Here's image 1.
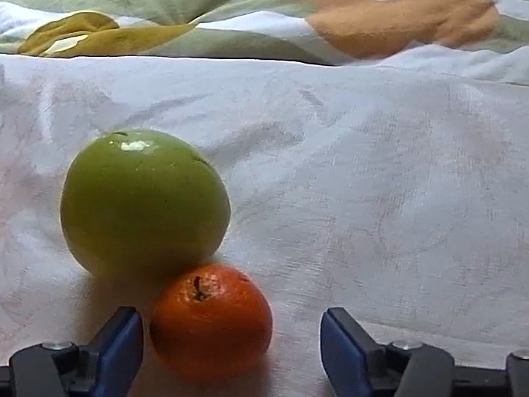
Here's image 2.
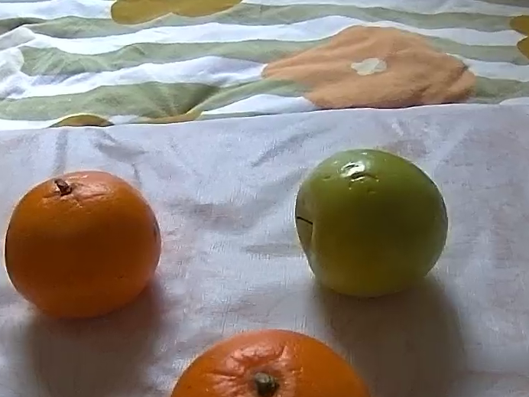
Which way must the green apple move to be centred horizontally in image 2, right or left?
left
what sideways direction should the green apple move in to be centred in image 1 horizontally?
right
